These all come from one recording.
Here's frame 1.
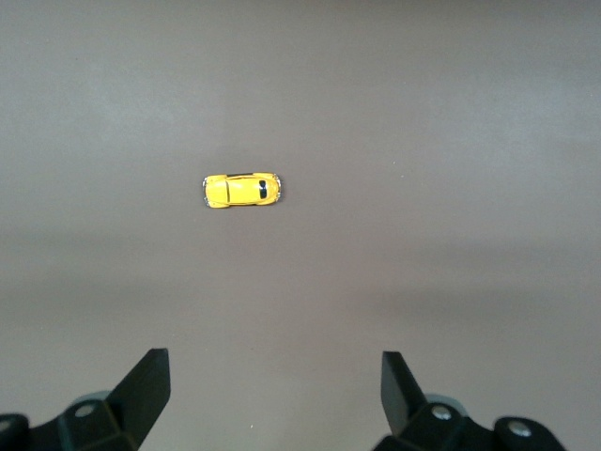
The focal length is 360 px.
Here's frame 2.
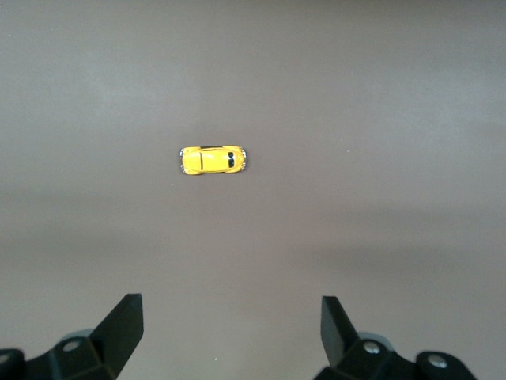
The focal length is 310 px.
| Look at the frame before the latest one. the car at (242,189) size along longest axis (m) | 0.111 |
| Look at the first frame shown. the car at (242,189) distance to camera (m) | 0.509 |
